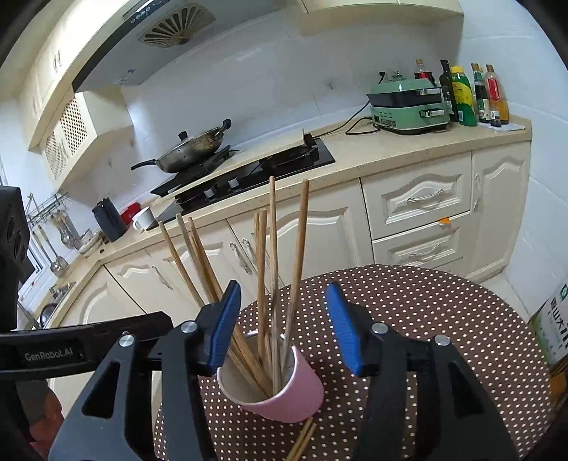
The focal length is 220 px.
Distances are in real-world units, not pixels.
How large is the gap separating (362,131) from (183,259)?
0.887 m

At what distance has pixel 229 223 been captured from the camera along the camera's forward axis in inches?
25.50

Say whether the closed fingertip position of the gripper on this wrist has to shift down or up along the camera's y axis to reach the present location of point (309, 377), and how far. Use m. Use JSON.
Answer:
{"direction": "down", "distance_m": 0.101}

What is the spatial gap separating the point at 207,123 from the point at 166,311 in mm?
1002

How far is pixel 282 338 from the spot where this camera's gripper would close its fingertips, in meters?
0.080

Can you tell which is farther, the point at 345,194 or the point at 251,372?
the point at 345,194

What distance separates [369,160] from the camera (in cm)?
52.1

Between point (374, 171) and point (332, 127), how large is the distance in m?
0.555

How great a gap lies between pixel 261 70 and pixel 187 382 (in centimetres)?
114.2

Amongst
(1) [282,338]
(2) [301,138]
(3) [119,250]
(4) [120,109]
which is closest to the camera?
(1) [282,338]

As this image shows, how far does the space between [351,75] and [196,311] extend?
135.6 cm

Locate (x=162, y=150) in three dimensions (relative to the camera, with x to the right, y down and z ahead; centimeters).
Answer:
(-70.7, -47.1, 107.8)

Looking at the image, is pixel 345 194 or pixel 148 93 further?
pixel 148 93

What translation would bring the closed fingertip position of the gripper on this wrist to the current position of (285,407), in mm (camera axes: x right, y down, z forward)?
(0, 118, 16)

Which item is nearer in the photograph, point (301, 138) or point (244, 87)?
point (301, 138)

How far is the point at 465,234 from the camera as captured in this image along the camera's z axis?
1.998ft

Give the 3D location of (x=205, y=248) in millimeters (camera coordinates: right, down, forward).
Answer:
(-265, 59, 711)

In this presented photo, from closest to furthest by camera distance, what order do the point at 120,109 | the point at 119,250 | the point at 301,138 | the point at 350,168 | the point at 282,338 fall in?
the point at 282,338 < the point at 350,168 < the point at 301,138 < the point at 119,250 < the point at 120,109

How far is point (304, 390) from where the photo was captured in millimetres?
158

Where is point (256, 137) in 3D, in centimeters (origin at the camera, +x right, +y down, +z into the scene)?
(-13.8, -48.2, 103.9)

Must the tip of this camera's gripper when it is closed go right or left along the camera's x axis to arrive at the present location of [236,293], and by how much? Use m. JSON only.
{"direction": "left", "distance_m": 0.026}

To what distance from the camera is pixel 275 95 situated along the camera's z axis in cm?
91.3

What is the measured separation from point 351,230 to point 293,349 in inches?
20.27

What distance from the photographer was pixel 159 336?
0.352ft

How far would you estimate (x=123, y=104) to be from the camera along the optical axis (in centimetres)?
87.5

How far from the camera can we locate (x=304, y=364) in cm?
16.9

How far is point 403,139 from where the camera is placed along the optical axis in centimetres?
57.8
